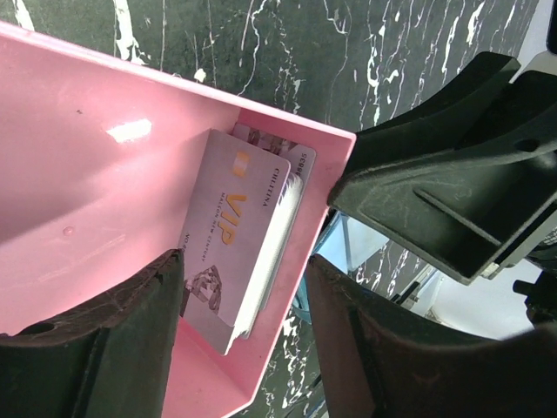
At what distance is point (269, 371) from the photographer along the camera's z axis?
0.390 metres

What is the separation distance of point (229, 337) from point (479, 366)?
15.0cm

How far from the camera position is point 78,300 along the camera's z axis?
6.71 inches

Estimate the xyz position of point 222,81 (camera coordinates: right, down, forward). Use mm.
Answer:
(-29, -65, 191)

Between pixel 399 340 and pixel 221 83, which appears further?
pixel 221 83

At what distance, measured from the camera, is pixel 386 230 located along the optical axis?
0.167 metres

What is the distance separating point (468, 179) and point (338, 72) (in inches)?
5.21

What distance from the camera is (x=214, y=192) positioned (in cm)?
18.6

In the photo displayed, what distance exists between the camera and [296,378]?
46.1cm

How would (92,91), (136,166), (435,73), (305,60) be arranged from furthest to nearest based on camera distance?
(435,73) > (305,60) > (136,166) > (92,91)

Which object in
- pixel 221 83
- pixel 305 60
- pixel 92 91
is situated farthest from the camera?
pixel 305 60

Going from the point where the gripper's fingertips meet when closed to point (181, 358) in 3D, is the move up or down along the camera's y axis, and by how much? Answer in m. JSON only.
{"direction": "down", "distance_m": 0.060}

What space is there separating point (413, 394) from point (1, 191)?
0.469 feet

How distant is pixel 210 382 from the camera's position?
0.191 m

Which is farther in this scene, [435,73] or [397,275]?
[397,275]

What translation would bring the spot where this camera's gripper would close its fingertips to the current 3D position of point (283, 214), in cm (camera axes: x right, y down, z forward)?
(1.6, -1.7, 2.0)

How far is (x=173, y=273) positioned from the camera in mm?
129

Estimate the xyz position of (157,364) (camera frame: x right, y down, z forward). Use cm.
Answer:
(-3.5, 4.6, 10.7)

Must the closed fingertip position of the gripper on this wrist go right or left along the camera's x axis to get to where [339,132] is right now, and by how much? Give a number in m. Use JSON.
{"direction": "right", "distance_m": 0.038}

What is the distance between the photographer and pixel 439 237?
0.180m

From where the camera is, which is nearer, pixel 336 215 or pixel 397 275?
pixel 336 215

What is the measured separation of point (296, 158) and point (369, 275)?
1.214ft

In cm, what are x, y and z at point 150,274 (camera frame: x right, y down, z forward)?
(-3.9, 2.0, 11.1)

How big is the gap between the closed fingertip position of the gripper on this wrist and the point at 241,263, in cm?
2.7

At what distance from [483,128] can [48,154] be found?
0.201m

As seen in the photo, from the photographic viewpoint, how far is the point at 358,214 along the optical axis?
0.161 metres

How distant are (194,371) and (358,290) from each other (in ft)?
0.417
